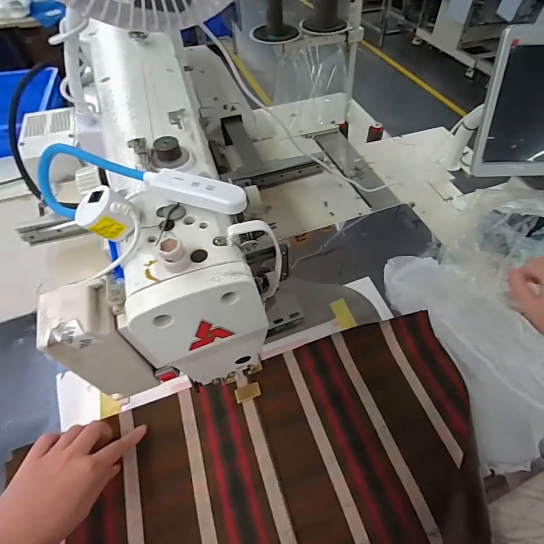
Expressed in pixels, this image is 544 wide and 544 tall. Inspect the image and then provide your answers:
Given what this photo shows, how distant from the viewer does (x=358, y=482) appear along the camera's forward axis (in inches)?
14.85

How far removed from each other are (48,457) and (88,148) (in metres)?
0.34

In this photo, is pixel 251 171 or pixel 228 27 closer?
pixel 251 171

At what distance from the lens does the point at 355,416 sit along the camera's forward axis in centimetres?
42.1

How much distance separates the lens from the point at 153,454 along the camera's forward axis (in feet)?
1.37

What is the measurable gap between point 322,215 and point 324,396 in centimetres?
34.1

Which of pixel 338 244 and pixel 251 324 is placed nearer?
pixel 251 324

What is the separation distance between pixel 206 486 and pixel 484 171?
0.59 m

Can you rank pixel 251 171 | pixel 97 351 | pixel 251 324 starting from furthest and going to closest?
1. pixel 251 171
2. pixel 251 324
3. pixel 97 351

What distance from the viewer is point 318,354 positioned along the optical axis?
1.538 feet

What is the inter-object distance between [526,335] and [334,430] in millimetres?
290

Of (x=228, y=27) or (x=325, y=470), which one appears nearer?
(x=325, y=470)

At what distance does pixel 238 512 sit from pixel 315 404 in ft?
0.46

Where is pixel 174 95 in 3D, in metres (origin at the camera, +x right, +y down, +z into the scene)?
(-0.123, -0.229, 0.421)

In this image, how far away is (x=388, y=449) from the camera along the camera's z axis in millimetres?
395

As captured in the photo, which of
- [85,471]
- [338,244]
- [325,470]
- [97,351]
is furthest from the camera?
[338,244]

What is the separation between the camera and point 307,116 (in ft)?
3.20

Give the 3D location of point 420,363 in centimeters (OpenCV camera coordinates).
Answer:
(20.9, 12.7, 44.6)

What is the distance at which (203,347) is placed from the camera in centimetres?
28.7

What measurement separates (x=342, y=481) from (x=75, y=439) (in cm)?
29.2

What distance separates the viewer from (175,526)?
37.7cm

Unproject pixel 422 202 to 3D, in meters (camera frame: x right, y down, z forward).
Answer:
(0.322, -0.149, 0.660)

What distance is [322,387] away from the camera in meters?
0.45
